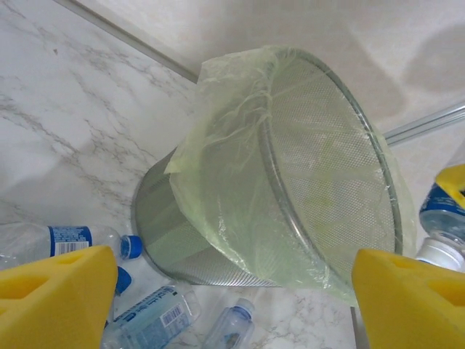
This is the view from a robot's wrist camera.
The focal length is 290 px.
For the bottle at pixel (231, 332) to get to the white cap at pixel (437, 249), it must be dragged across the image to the right.
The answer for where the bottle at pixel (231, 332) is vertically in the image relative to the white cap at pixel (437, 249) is down.
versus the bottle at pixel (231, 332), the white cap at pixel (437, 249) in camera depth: closer
